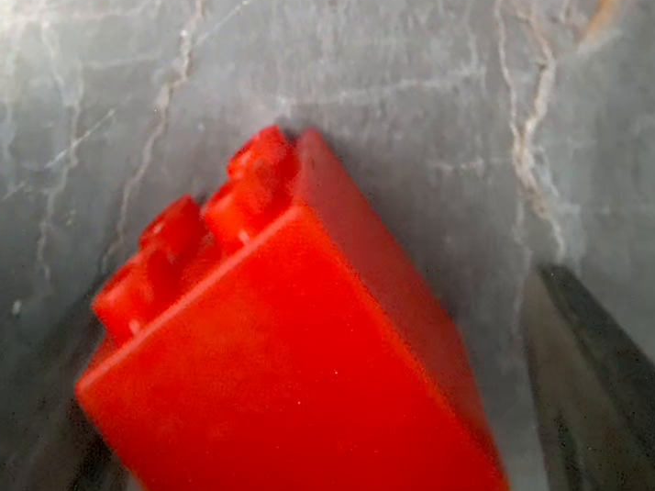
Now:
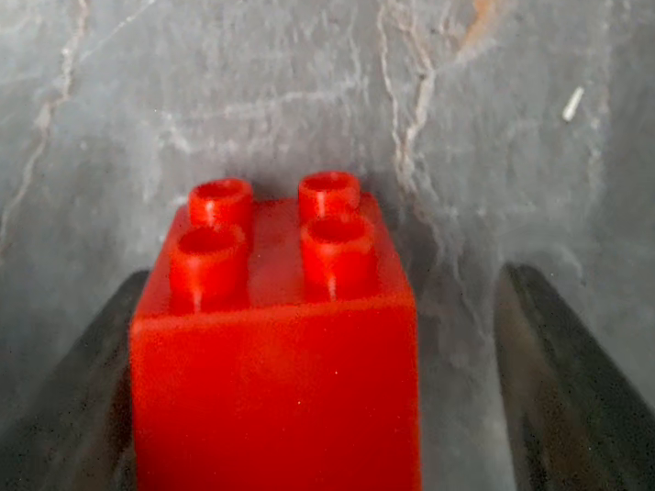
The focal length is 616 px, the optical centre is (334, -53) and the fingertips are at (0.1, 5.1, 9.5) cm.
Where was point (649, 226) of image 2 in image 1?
out of view
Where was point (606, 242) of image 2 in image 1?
out of view
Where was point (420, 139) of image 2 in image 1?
[540, 131]
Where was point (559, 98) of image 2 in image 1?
out of view
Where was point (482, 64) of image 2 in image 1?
[605, 55]
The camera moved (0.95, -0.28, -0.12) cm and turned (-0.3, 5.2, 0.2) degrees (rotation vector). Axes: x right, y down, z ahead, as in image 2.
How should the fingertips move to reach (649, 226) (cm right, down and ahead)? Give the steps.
In image 1: out of view, so can't triangulate
Estimated depth: about 10.5 cm
Right of the camera: about 5.4 cm
Down from the camera: about 4.4 cm
From the fingertips = (right, down, depth) - fingertips = (5.4, 4.4, 10.5) - (0.1, 5.1, 9.5) = (5.3, -0.7, 1.0) cm
Between the fingers? no
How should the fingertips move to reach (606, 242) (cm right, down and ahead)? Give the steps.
In image 1: out of view, so can't triangulate
Estimated depth: about 10.4 cm
Right of the camera: about 4.6 cm
Down from the camera: about 4.7 cm
From the fingertips = (right, down, depth) - fingertips = (4.6, 4.7, 10.4) - (0.1, 5.1, 9.5) = (4.5, -0.4, 0.9) cm
Between the fingers? maybe
